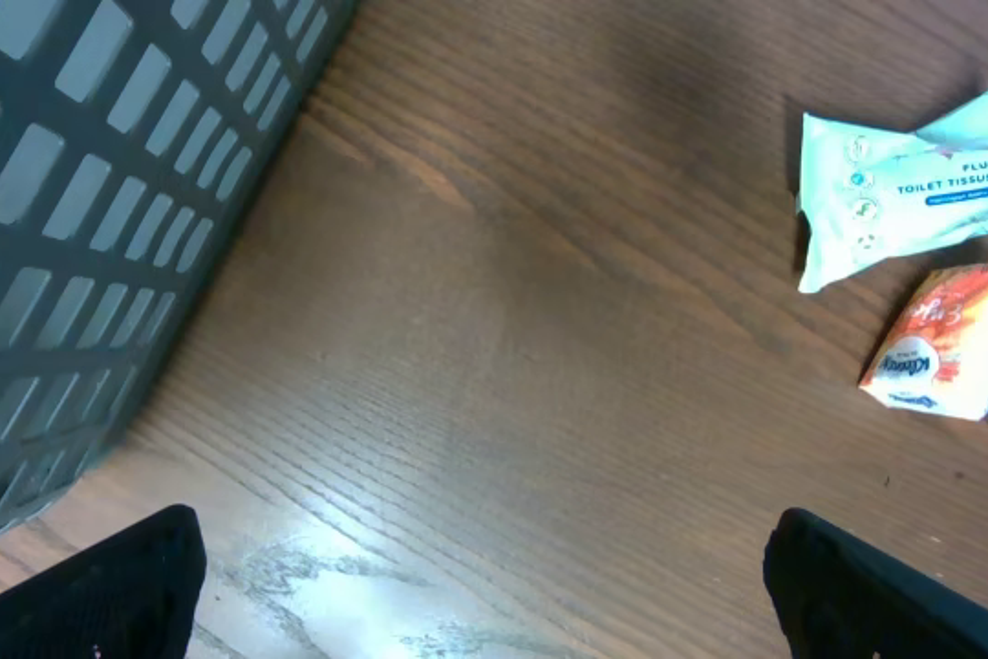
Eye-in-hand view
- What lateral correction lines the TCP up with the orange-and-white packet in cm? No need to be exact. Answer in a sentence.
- Laterally, the orange-and-white packet lies away from the gripper tips by 22cm to the right.
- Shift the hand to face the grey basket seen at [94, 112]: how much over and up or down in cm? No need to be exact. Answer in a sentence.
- Lining the jaws up with the grey basket requires a translation of 11cm to the left and 5cm up.
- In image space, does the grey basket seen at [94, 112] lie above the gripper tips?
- Yes.
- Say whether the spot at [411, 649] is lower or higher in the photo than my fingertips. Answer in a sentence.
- The spot at [411, 649] is lower in the photo.
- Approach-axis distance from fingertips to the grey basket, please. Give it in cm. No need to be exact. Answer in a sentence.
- Along the tool axis, the grey basket sits beyond the tool tip by 10cm.
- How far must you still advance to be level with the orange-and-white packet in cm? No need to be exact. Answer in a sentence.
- In the pointing direction, the distance still to close between the jaws and the orange-and-white packet is 17cm.
